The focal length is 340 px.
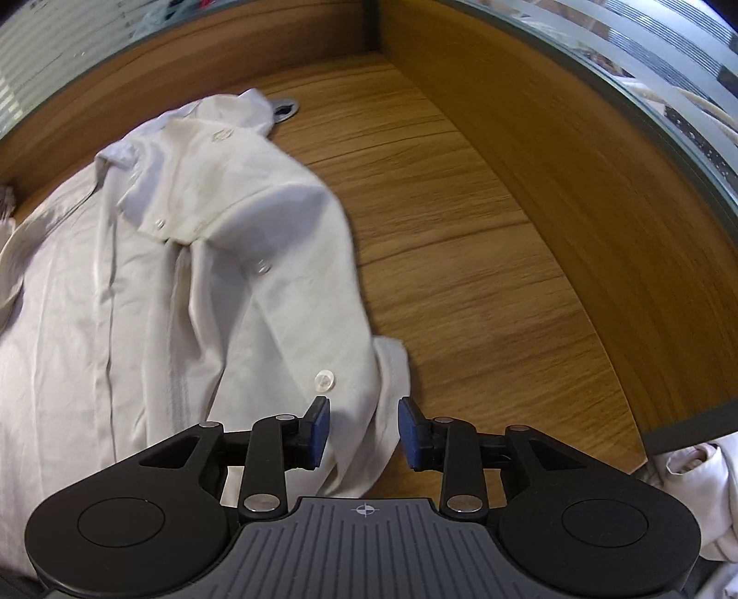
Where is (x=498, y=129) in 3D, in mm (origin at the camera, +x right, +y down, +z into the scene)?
(114, -158, 242)

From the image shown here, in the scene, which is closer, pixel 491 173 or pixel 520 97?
pixel 520 97

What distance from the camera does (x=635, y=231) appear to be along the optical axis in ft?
0.460

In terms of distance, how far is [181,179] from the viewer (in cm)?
28.4

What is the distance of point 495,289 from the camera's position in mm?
222

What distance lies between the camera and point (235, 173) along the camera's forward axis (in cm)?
26.6

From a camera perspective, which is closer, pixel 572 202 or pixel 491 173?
pixel 572 202

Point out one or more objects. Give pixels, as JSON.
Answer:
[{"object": "metal cable grommet", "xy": [282, 109]}]

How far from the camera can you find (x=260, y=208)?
227mm

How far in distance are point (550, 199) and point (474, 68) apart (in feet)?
0.470

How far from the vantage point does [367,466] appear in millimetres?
165

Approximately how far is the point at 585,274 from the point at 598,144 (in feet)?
0.290

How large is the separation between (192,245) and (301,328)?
109mm

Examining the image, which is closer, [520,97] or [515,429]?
[515,429]

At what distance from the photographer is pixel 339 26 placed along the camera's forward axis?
344mm

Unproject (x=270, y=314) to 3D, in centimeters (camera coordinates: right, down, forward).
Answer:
(-5.9, -0.1, 21.5)

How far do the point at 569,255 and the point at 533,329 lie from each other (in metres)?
0.061

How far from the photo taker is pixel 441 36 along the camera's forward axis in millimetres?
257
